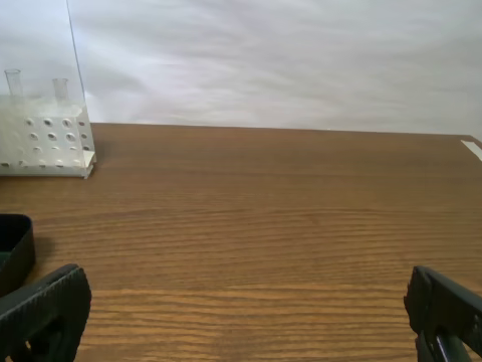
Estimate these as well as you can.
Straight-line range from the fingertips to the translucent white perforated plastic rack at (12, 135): 43.6 centimeters.
